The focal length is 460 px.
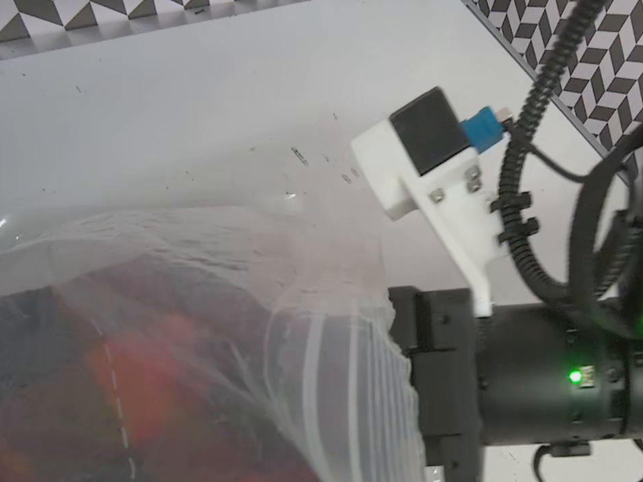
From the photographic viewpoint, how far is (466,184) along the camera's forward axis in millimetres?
185

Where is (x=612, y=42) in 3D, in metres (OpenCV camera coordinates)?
(0.344, -0.221, 0.507)

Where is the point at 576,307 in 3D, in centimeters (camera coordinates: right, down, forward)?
(8.8, 2.1, 14.1)

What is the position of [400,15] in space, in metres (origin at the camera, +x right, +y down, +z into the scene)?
(0.100, -0.245, 0.564)

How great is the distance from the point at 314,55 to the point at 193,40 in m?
0.110

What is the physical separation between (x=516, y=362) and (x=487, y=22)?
0.562 meters

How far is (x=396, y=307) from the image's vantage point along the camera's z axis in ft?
0.514

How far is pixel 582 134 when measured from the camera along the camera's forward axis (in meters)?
0.507

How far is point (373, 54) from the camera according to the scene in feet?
1.706

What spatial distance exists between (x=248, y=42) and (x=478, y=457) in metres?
0.448

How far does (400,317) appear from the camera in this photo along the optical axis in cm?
15.5

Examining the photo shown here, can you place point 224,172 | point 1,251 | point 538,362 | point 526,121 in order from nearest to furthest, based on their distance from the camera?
point 538,362, point 526,121, point 1,251, point 224,172

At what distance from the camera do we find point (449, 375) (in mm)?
144

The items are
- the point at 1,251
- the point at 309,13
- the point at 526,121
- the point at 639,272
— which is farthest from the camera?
the point at 309,13

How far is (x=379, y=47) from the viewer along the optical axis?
52.8 cm

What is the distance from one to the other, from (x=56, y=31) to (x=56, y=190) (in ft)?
0.509

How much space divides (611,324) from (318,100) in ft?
1.249

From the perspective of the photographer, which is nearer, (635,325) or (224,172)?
(635,325)

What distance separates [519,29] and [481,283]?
1.819ft

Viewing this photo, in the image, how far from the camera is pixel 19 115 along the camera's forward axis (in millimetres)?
414

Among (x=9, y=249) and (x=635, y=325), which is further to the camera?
(x=9, y=249)

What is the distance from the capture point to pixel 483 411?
0.152 metres

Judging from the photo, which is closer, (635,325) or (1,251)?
(635,325)
